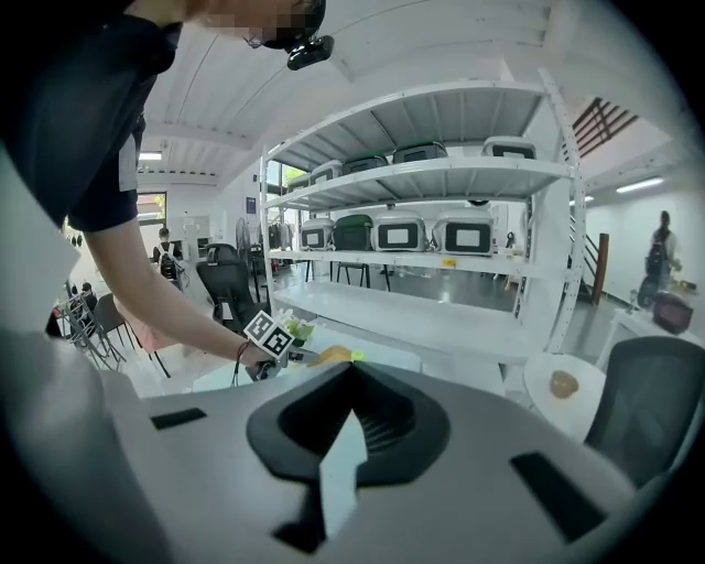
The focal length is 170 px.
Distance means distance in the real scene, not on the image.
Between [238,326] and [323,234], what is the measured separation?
1.115m

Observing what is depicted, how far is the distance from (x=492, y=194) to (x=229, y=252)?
198.3 centimetres

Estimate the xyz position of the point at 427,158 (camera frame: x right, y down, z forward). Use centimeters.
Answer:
(38.1, -61.8, 69.8)

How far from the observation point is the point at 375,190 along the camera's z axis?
1.039m

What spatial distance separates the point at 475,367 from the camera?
92.7 centimetres

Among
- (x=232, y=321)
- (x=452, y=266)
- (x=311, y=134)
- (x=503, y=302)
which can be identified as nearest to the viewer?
(x=452, y=266)

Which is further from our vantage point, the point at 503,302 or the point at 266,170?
the point at 503,302

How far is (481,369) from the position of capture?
2.959ft

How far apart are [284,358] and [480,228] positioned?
0.966 metres

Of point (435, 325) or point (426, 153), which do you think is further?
point (435, 325)

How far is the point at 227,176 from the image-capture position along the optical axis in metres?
2.744

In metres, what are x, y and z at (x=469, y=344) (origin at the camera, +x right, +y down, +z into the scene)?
(0.583, 0.330, 0.700)

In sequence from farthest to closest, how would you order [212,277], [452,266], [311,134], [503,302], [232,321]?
[503,302] > [232,321] > [212,277] > [311,134] > [452,266]

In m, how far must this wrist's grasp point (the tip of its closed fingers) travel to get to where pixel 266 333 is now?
0.277

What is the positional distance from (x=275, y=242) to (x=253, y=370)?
16.644 ft

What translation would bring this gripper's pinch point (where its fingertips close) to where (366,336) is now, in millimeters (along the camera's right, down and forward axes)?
(85, 306, 882)

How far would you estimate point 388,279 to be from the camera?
8.490 ft

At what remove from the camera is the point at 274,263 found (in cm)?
474.6

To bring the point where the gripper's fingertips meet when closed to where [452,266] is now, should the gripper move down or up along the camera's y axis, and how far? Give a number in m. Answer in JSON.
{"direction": "up", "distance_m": 0.106}

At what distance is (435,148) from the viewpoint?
2.164 ft

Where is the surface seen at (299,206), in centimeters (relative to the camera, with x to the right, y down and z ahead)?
(-50.2, -66.4, 141.5)

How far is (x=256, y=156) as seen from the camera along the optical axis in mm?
2243

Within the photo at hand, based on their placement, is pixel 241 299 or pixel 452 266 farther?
pixel 241 299

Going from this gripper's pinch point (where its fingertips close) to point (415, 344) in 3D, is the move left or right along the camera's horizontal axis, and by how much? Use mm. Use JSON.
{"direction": "right", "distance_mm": 337}

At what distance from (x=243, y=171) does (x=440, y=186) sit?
11.986ft

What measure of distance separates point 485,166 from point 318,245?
1.105m

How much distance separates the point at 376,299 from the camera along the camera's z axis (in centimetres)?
135.0
